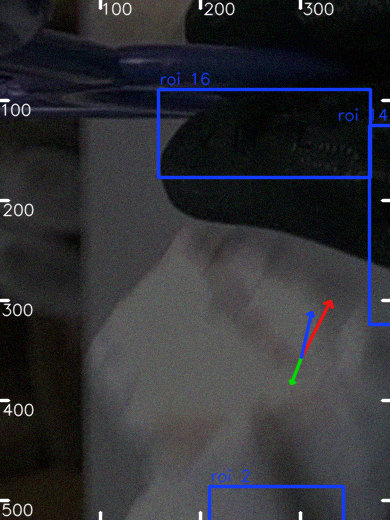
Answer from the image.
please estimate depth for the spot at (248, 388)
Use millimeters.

397 millimetres, roughly.

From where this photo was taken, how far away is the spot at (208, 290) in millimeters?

Close to 452 millimetres.

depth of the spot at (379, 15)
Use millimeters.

Estimated at 62 millimetres.

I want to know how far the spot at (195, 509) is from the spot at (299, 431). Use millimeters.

I get 66 millimetres.

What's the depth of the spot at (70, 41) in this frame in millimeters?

Somewhere near 70 millimetres.

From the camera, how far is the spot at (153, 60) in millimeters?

I'd say 75 millimetres.

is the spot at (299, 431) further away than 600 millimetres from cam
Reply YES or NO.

NO

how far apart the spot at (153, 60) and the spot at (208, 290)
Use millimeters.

Approximately 378 millimetres.

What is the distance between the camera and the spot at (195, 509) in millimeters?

It's 320 millimetres away.

